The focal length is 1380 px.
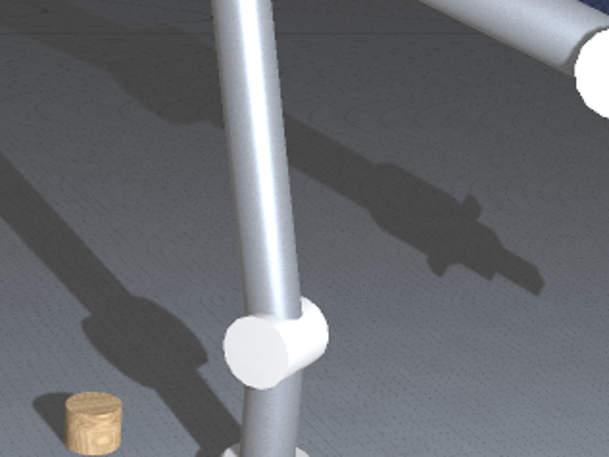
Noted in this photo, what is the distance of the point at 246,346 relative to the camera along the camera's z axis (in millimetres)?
1230

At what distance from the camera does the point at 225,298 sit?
70.57 inches

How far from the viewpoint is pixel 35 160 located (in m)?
2.359

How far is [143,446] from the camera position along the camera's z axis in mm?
1373

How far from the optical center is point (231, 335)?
1.235 meters

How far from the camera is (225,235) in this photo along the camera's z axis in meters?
2.047

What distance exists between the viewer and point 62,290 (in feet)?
5.809

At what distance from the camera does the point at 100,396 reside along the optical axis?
137.5 cm
